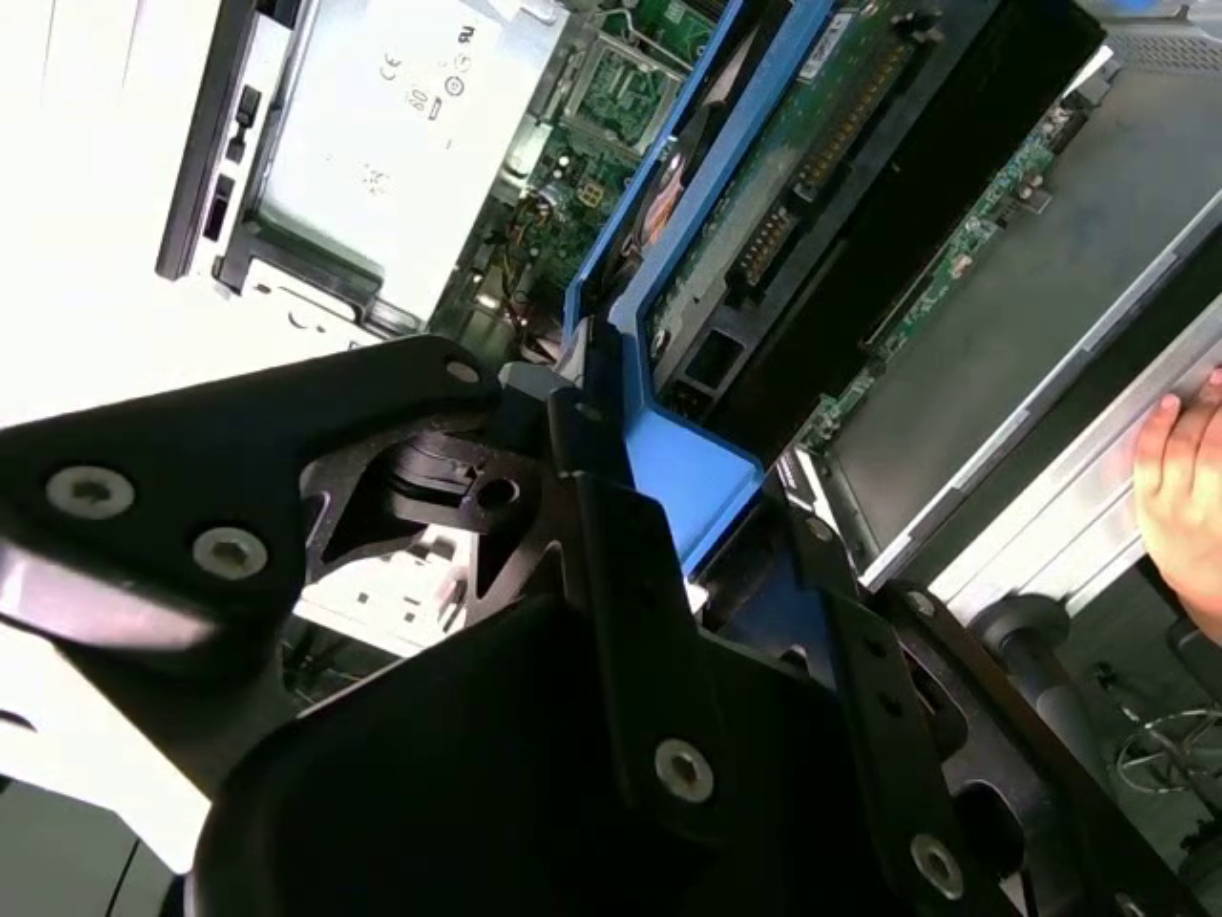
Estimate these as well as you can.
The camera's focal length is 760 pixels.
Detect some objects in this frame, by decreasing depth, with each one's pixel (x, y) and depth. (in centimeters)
- green circuit board: [984, 222]; 42.2 cm
- green circuit board: [585, 165]; 40.9 cm
- green circuit board: [850, 69]; 11.6 cm

